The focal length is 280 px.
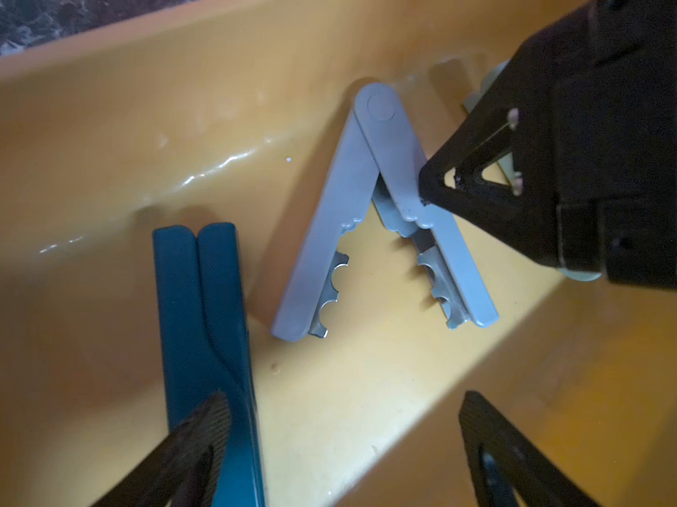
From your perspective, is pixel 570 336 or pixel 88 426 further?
pixel 570 336

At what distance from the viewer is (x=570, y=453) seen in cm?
14.5

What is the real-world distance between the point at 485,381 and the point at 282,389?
0.394ft

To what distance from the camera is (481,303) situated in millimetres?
158

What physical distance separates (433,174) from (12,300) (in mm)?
198

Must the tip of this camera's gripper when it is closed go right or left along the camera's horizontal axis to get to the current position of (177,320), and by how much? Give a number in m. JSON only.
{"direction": "left", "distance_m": 0.068}

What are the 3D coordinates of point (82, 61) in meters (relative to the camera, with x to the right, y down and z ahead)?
(-0.078, -0.055, 0.087)

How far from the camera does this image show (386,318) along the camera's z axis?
16.5cm

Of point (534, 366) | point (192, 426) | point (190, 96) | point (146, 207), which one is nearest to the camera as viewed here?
point (192, 426)

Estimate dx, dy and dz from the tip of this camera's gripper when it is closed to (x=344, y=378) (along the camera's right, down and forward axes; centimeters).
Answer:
(0.2, 1.5, 5.8)

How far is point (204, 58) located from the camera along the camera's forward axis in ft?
0.352

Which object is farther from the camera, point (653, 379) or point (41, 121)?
point (653, 379)

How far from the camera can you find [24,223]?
0.117 metres

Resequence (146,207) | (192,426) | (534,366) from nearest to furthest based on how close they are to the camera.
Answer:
(192,426), (146,207), (534,366)

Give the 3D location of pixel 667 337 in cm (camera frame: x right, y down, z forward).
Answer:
(19.2, 4.6, 16.4)

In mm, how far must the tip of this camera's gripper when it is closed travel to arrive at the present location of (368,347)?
66

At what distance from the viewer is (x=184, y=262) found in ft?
0.404

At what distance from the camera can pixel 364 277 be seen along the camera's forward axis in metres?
0.166

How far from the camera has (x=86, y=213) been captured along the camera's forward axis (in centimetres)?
13.1

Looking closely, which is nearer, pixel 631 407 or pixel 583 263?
pixel 583 263

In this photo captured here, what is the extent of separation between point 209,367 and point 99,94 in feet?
0.332

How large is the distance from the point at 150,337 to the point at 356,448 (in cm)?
11.4

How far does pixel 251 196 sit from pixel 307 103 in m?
0.059

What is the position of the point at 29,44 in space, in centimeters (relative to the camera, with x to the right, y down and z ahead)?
(-16.3, -10.4, 15.0)

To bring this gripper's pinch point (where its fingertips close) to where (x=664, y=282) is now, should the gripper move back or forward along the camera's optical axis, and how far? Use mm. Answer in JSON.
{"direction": "back", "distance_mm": 33}

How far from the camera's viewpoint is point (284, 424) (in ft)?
0.476

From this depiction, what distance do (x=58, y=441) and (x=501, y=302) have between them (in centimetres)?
23.5
